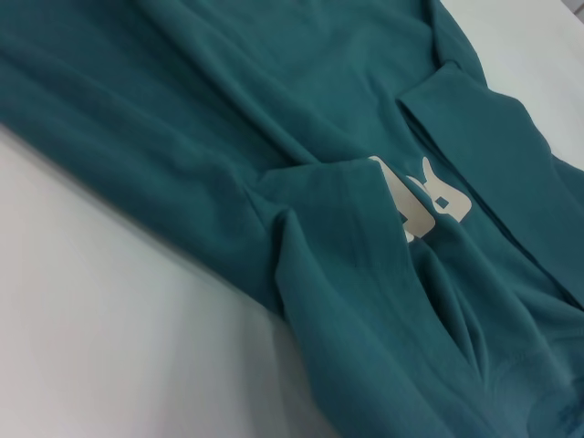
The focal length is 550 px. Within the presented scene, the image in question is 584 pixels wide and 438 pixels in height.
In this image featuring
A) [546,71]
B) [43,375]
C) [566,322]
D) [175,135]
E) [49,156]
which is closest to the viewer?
[43,375]

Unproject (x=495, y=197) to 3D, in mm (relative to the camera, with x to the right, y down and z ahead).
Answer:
(142, -17, 380)

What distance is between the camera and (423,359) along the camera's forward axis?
0.877 ft

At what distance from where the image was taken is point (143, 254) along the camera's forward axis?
0.790 ft

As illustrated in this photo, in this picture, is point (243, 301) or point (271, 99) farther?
point (271, 99)

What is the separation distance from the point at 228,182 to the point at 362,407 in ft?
0.400

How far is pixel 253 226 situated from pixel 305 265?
0.111 feet

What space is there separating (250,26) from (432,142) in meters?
0.145

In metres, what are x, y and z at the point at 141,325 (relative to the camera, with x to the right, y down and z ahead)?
(-0.058, 0.041, 0.223)

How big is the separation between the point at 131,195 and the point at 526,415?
0.223 meters

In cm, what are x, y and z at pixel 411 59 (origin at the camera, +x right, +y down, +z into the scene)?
(9.8, -12.7, 43.5)

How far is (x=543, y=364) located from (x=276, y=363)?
15.4 centimetres

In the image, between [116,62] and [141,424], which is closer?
[141,424]

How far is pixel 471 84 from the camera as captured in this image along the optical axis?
1.414ft

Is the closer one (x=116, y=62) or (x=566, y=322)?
(x=116, y=62)

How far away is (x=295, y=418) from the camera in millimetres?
233

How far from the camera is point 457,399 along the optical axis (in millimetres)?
258

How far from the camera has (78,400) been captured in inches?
7.80

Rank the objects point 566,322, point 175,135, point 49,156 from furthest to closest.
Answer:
point 566,322, point 175,135, point 49,156

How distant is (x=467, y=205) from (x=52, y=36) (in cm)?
26.2

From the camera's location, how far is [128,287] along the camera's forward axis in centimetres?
22.9

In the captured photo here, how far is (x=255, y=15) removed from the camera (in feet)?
1.218

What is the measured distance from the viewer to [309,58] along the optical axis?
0.373m
